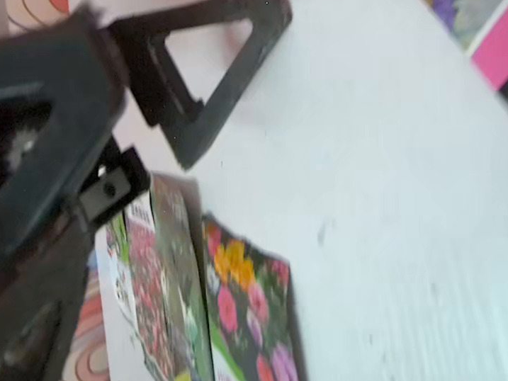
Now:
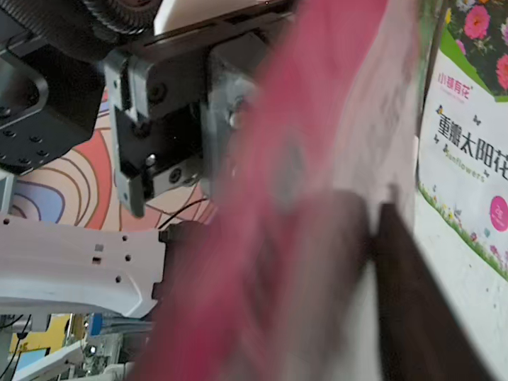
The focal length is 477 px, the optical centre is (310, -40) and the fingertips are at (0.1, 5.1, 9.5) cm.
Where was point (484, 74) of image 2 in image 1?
[250, 377]
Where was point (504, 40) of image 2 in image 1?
[253, 336]
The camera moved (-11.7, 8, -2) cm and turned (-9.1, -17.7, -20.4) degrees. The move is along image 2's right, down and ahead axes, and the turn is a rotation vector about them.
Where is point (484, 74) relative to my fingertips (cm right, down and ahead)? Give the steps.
Same point in image 1: (250, 377)
Lens distortion: small
With the camera's turn undone = (250, 377) rotated by (9.1, 17.7, 20.4) degrees = (283, 235)
Disparity in x = 283 - 484 = -201 px
Pixels from centre = 283 - 310 = -27 px
Depth = (focal length * move right - pixels from centre * move ahead) / disparity = (477 * (-11.7) - (-27) * (-2)) / (-201) = (-5580.9 - 54) / (-201) = -5634.9 / (-201) = 28.0 cm
Right of the camera ≈ 10.3 cm
Down from the camera ≈ 6.3 cm
From the fingertips = (right, down, depth) - fingertips = (10.3, 6.3, 28.0) - (0.1, 5.1, 9.5) = (10.2, 1.2, 18.5) cm
If I closed now, would that point be between the fingertips? no
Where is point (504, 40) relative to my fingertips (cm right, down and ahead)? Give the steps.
Same point in image 1: (253, 336)
Lens distortion: small
With the camera's turn undone = (253, 336) rotated by (9.1, 17.7, 20.4) degrees = (296, 207)
Disparity in x = 296 - 504 = -208 px
Pixels from centre = 296 - 310 = -14 px
Depth = (focal length * move right - pixels from centre * move ahead) / disparity = (477 * (-11.7) - (-14) * (-2)) / (-208) = (-5580.9 - 28) / (-208) = -5608.9 / (-208) = 27.0 cm
Right of the camera ≈ 11.0 cm
Down from the camera ≈ 4.3 cm
From the fingertips = (right, down, depth) - fingertips = (11.0, 4.3, 27.0) - (0.1, 5.1, 9.5) = (10.9, -0.8, 17.5) cm
If I closed now, would that point be between the fingertips? no
